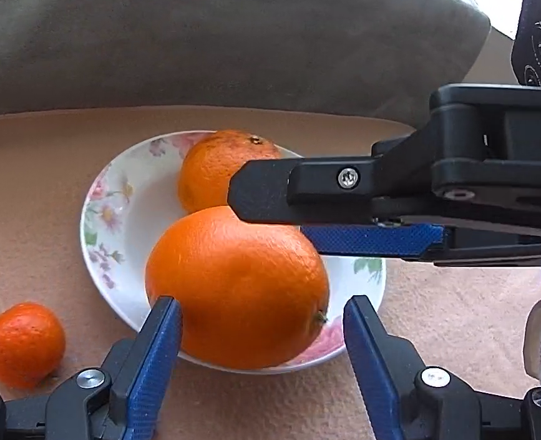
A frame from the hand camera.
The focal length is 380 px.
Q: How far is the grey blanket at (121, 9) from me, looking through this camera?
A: The camera is separated from the grey blanket at (121, 9) by 21.9 centimeters.
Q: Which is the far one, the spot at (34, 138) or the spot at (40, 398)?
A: Checking the spot at (34, 138) against the spot at (40, 398), the farther from the camera turns out to be the spot at (34, 138).
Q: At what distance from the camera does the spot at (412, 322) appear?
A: The z-distance from the camera to the spot at (412, 322) is 24.2 centimeters.
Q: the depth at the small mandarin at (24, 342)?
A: The small mandarin at (24, 342) appears at a camera distance of 12.8 centimeters.
